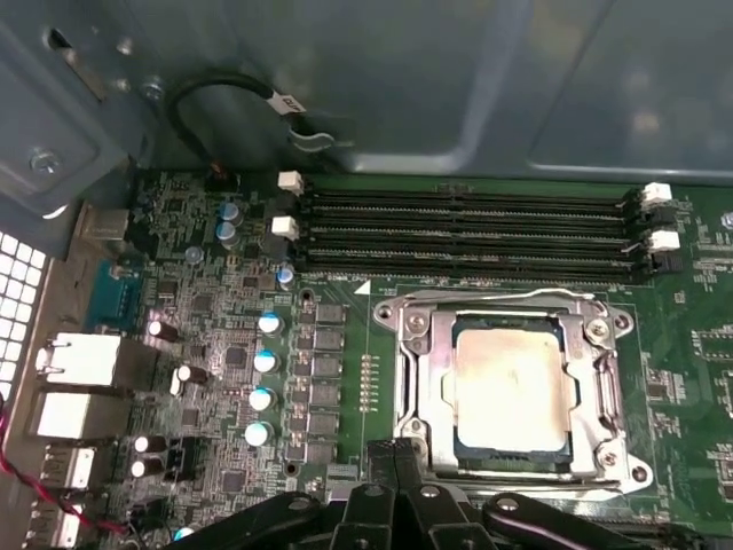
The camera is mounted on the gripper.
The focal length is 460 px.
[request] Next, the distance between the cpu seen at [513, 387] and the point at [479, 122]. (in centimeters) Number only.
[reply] 9.9
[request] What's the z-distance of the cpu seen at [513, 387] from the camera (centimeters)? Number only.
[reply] 16.5
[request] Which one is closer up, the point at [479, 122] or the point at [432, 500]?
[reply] point at [432, 500]
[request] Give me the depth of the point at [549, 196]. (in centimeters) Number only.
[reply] 19.4
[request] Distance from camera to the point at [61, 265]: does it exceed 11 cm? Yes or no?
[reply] Yes.
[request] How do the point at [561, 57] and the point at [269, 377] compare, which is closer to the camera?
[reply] point at [561, 57]
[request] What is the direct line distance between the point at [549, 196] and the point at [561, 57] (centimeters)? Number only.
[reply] 6.9
